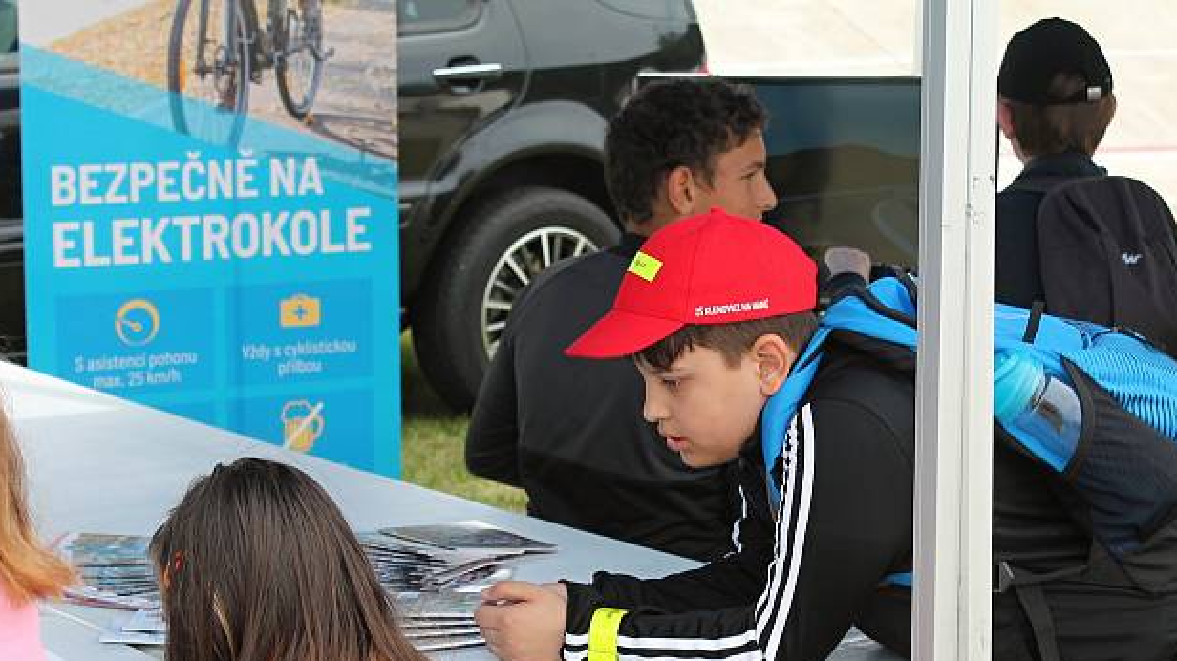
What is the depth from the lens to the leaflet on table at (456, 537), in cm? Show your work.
Edge pixels: (377, 531), (553, 543)
Real span across the line of sight ≈ 25.6 cm
Span in the image = √((553 - 377)² + (543 - 531)²) = 176 px
Focal length ≈ 2080 px
Depth = focal length · real span / span in the image = 2080 · 25.6 / 176 = 302.5 cm
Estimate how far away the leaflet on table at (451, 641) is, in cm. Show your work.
Edge pixels: (413, 645), (483, 639)
Real span across the line of sight ≈ 8.3 cm
Span in the image = √((483 - 413)² + (645 - 639)²) = 70 px
Depth = focal length · real span / span in the image = 2080 · 8.3 / 70 = 246.6 cm
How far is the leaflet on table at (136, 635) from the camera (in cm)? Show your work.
Edge pixels: (99, 637), (165, 638)
Real span across the line of sight ≈ 8.1 cm
Span in the image = √((165 - 99)² + (638 - 637)²) = 66 px
Depth = focal length · real span / span in the image = 2080 · 8.1 / 66 = 255.3 cm
